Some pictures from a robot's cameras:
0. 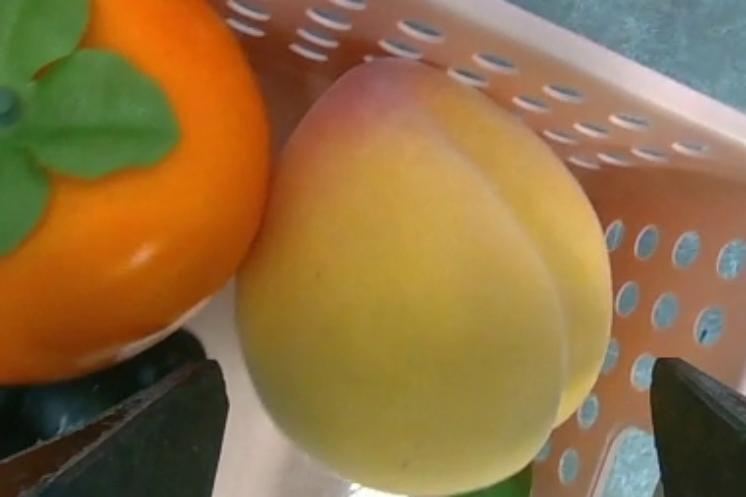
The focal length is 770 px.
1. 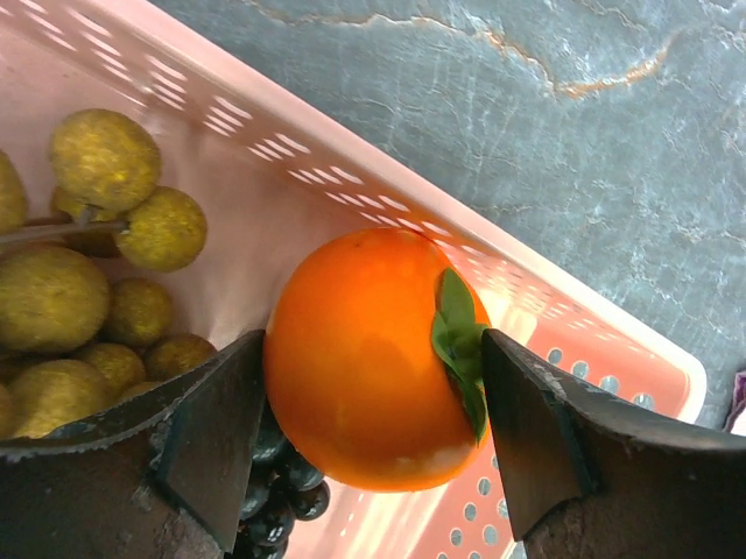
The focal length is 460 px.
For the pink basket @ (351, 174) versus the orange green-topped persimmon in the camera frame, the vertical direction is up.
